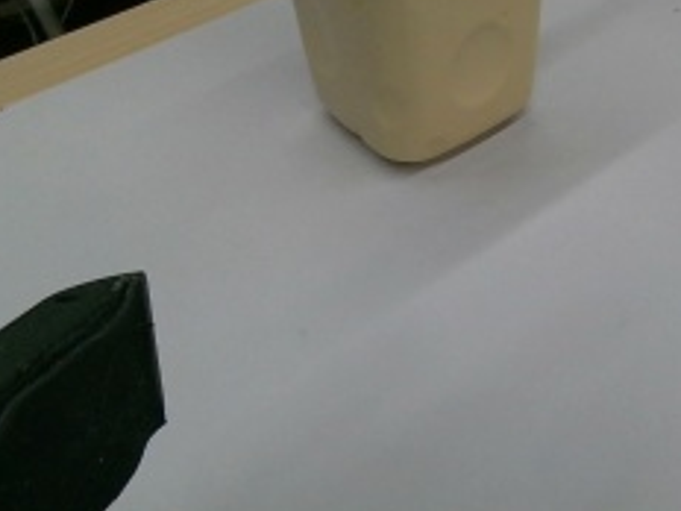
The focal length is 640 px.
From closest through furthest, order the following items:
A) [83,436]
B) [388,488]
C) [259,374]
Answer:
[83,436] → [388,488] → [259,374]

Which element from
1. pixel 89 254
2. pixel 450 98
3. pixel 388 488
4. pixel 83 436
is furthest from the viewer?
pixel 89 254

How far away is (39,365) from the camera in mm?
73

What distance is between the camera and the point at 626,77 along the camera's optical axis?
0.977ft

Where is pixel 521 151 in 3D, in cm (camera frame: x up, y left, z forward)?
(4.5, -7.9, 27.3)

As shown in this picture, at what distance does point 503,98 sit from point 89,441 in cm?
23.1

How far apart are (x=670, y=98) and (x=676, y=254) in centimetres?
9.8

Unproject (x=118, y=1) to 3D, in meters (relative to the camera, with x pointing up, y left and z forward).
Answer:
(0.697, 0.600, 1.892)

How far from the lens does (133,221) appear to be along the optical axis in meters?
0.281

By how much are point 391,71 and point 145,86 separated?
166mm

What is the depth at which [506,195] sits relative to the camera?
257 millimetres

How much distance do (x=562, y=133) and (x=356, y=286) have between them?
0.120 meters

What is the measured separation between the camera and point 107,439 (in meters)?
0.082

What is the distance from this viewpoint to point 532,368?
0.201m

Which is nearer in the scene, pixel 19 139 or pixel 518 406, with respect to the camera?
pixel 518 406

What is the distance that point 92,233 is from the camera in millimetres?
280

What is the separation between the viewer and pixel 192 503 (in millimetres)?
191

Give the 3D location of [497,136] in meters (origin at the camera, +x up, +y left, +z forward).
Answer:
(0.053, -0.071, 0.283)

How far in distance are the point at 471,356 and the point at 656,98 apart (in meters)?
0.166

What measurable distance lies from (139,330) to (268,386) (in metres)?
0.128

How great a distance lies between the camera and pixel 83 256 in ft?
0.889

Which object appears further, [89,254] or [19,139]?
[19,139]

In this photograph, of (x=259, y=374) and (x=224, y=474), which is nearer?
(x=224, y=474)
